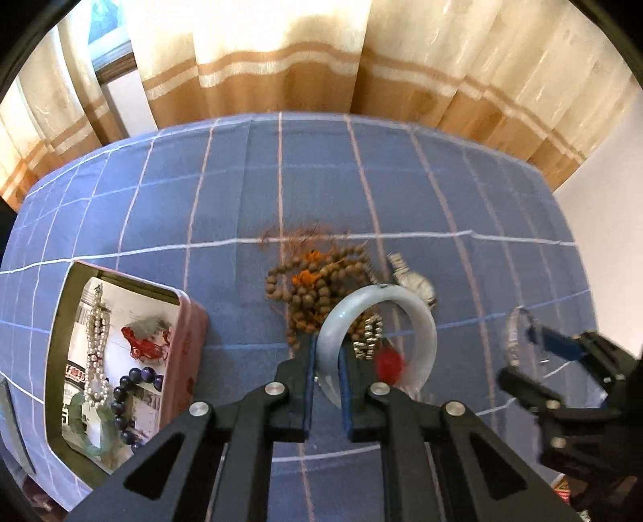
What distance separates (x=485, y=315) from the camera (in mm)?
208

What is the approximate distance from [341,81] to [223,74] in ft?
0.95

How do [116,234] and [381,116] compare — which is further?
[381,116]

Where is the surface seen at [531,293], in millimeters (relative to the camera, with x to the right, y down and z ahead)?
(260, 22, 228)

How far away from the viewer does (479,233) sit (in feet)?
0.81

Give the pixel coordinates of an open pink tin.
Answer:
(188, 333)

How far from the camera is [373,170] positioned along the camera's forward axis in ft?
0.85

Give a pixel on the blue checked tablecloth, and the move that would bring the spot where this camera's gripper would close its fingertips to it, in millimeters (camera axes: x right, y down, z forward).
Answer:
(240, 192), offset (-83, -119, 99)

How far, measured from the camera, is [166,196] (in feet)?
0.72

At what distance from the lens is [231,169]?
0.24 m

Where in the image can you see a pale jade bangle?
(418, 309)

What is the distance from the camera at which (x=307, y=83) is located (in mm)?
518

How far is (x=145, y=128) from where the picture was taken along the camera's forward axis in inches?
21.64

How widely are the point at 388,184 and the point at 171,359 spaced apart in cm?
25.9

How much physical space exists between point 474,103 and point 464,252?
72.8 centimetres

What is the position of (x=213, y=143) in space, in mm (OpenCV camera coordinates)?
(-134, -161, 248)

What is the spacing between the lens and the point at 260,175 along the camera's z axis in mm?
239

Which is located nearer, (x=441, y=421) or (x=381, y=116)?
(x=441, y=421)

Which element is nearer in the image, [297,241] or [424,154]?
[297,241]

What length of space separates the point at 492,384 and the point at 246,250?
0.27 metres
